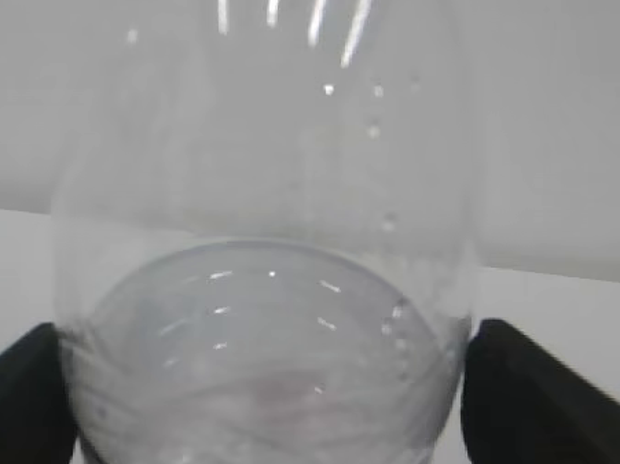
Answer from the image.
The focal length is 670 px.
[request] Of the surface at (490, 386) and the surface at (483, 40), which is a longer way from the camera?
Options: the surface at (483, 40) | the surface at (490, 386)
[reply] the surface at (483, 40)
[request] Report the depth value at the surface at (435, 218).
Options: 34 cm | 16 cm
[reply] 34 cm
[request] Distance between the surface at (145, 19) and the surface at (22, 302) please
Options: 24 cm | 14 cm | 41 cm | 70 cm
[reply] 14 cm
